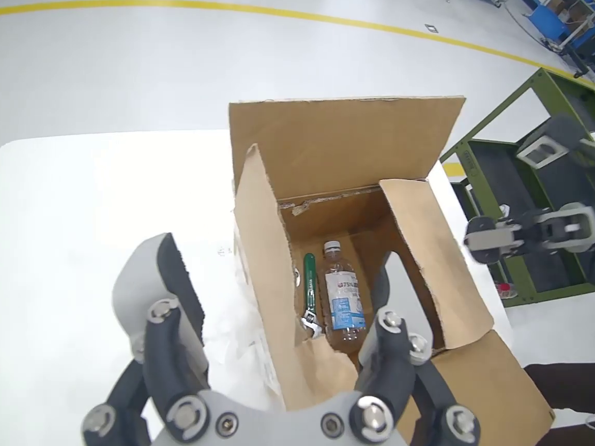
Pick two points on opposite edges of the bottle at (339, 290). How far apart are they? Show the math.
Physical size ~ 18.9 cm
Edge pixels: (332, 240), (349, 353)
Size in pixels = sqrt((349 - 332)**2 + (353 - 240)**2) = 114 px
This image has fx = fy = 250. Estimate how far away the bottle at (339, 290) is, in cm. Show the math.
Depth = focal length * physical size / size in pixels = 250 * 18.9 / 114 = 41.4 cm
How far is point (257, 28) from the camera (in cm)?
160.2
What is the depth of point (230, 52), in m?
1.474
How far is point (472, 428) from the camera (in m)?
0.065
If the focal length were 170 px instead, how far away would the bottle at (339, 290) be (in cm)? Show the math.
Depth = focal length * physical size / size in pixels = 170 * 18.9 / 114 = 28.2 cm
